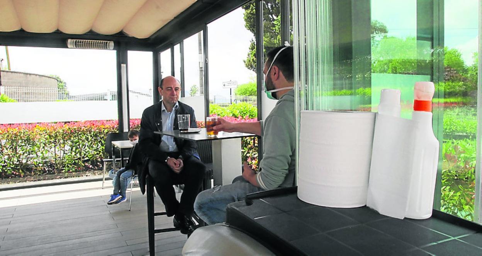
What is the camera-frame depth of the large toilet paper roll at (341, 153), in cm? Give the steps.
Edges: (336, 111), (336, 207)
Actual size parallel to the image plane ≈ 24.5 cm
Apparent size = 207 - 111 = 96 px
Focal length ≈ 360 px
Distance = focal length * actual size / apparent size = 360 * 24.5 / 96 = 91.9 cm
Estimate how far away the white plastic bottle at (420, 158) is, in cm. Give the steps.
Edges: (428, 81), (420, 219)
Actual size parallel to the image plane ≈ 31.0 cm
Apparent size = sqrt((428 - 420)^2 + (219 - 81)^2) = 138 px
Distance = focal length * actual size / apparent size = 360 * 31.0 / 138 = 80.9 cm
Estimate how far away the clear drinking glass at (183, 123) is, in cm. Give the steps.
Edges: (183, 114), (183, 131)
Actual size parallel to the image plane ≈ 14.1 cm
Apparent size = 131 - 114 = 17 px
Distance = focal length * actual size / apparent size = 360 * 14.1 / 17 = 298.6 cm
